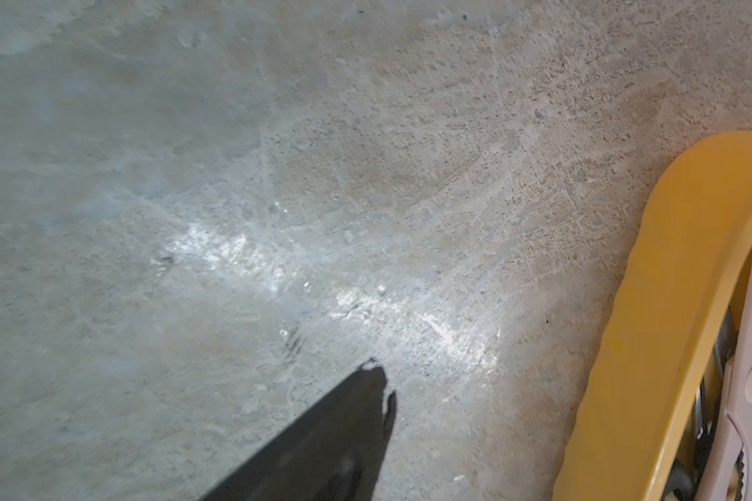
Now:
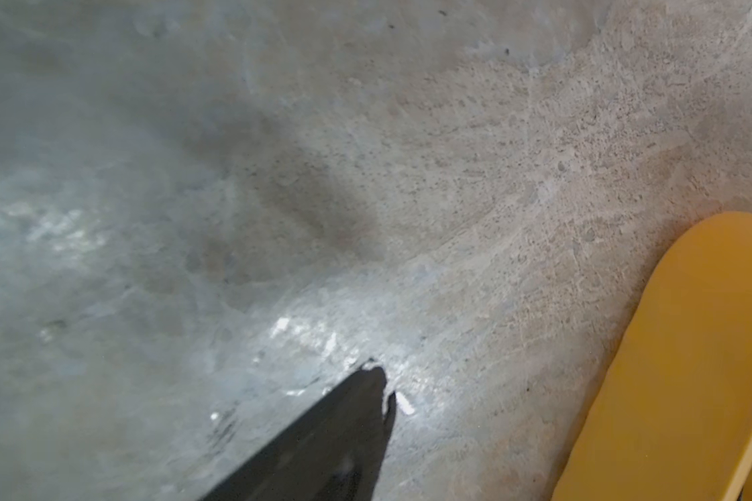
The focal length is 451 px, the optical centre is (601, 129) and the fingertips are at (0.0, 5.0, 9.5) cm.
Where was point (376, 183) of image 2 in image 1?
[373, 142]
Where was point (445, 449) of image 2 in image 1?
[477, 372]
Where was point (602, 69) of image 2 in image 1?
[561, 19]
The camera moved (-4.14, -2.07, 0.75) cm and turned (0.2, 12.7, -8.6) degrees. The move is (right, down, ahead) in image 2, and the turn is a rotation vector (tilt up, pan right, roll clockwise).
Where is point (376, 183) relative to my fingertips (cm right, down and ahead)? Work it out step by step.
Same point in image 1: (373, 142)
Lens distortion: small
Without the rotation = (373, 142) rotated by (-0.2, -12.7, 8.6) degrees = (230, 98)
Shift in x = 230 − 376 = -146 px
Pixels from centre = 230 − 601 = -371 px
Depth = (focal length × move right − pixels from centre × move ahead) / shift = (451 × (-4.14) − (-371) × 0.75) / (-146) = (-1867.14 − (-278.25)) / (-146) = -1588.89 / (-146) = 10.9 cm
Right of the camera = (x − centre x) × depth / focal length = (376 − 601) × 10.9 / 451 = -5.4 cm
Down from the camera = (y − centre y) × depth / focal length = (183 − 129) × 10.9 / 451 = 1.3 cm
From the fingertips = (right, down, depth) − fingertips = (-5.4, 1.3, 10.9) − (0.0, 5.0, 9.5) = (-5.4, -3.7, 1.4) cm
Between the fingers? no
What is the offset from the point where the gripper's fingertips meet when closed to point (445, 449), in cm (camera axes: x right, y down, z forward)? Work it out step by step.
Same point in image 1: (477, 372)
Lens distortion: small
Without the rotation = (477, 372) rotated by (-0.2, -12.7, 8.6) degrees = (320, 368)
Shift in x = 320 − 445 = -125 px
Pixels from centre = 320 − 601 = -281 px
Depth = (focal length × move right − pixels from centre × move ahead) / shift = (451 × (-4.14) − (-281) × 0.75) / (-125) = (-1867.14 − (-210.75)) / (-125) = -1656.39 / (-125) = 13.3 cm
Right of the camera ≈ -4.6 cm
Down from the camera ≈ 8.8 cm
From the fingertips = (right, down, depth) − fingertips = (-4.6, 8.8, 13.3) − (0.0, 5.0, 9.5) = (-4.6, 3.8, 3.8) cm
Between the fingers? no
